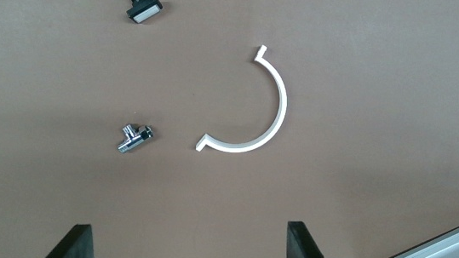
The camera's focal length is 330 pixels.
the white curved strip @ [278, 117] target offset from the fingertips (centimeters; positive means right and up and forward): (+11.5, +1.3, +36.3)
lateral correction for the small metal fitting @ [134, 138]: left
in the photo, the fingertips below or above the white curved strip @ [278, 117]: below
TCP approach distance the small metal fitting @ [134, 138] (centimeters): 36.0
